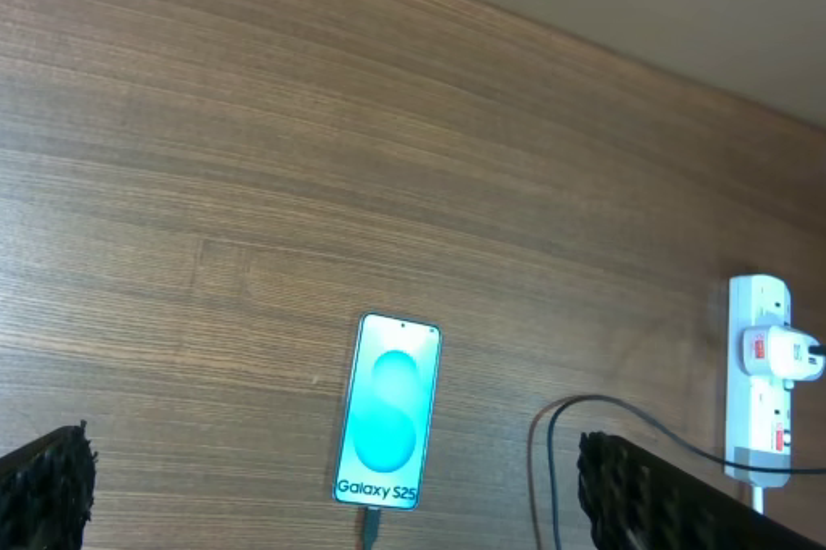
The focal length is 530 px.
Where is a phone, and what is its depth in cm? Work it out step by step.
Location: (386, 428)
Endpoints: (374, 505), (402, 320)
Size in pixels = √((402 - 374)² + (505 - 320)²) = 187 px
Physical size ≈ 14.4 cm
Distance from the camera = focal length · physical size / size in pixels = 530 · 14.4 / 187 = 40.8 cm
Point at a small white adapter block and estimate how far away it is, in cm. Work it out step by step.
Location: (759, 386)
Endpoints: (771, 467), (776, 278)
Size in pixels = √((776 - 771)² + (467 - 278)²) = 189 px
Physical size ≈ 18.8 cm
Distance from the camera = focal length · physical size / size in pixels = 530 · 18.8 / 189 = 52.7 cm
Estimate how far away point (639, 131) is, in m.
0.545
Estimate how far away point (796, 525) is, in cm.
52.9
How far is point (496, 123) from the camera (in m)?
0.493
